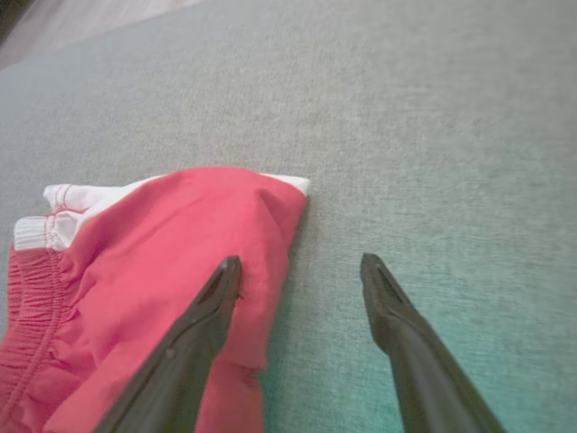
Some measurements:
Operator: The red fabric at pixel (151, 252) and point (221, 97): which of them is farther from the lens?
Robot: point (221, 97)
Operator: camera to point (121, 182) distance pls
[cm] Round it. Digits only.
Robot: 20
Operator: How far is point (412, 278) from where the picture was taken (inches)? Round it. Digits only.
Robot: 5
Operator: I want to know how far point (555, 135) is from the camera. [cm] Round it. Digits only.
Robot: 13
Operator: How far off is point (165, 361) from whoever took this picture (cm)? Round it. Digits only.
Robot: 7
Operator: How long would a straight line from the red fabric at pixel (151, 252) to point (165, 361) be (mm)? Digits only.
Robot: 72
